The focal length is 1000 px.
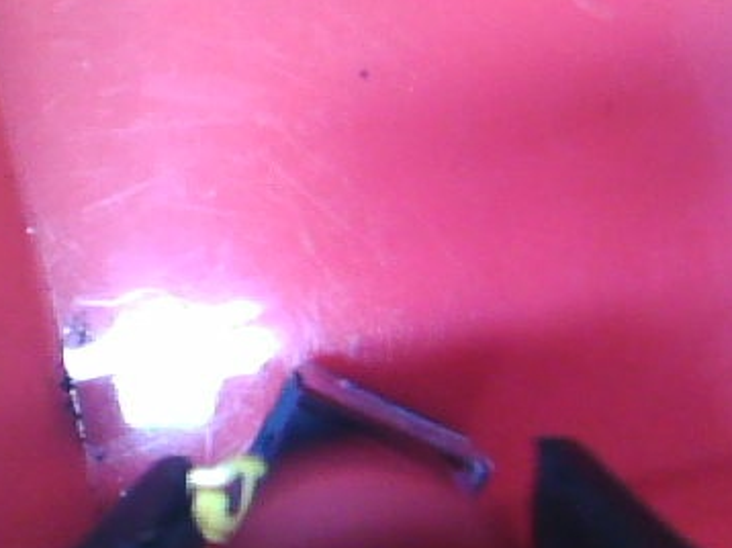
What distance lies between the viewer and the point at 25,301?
178 millimetres

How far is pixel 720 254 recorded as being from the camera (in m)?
0.186

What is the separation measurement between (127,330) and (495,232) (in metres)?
0.070

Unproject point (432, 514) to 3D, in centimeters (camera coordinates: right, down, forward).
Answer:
(0.7, 2.5, 10.4)

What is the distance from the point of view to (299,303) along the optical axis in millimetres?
184

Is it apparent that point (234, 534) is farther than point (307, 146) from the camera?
No

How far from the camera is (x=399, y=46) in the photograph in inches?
7.28

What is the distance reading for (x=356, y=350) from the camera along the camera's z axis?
0.184 meters

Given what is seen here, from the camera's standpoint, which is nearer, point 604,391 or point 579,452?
point 579,452

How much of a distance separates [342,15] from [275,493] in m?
0.105

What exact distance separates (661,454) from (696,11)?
0.268ft

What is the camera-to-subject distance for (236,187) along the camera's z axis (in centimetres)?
18.4

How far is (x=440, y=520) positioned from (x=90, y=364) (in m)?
0.098

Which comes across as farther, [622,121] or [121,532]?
[622,121]

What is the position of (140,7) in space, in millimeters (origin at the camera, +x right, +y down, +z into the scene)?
(-41, -49, 184)

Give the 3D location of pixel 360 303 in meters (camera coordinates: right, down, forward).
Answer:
(-0.001, 0.005, 0.184)

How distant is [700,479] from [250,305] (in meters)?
0.087

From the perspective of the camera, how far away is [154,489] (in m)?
0.102

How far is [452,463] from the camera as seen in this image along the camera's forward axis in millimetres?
160

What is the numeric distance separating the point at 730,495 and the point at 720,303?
0.035 meters

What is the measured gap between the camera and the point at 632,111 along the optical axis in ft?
0.610
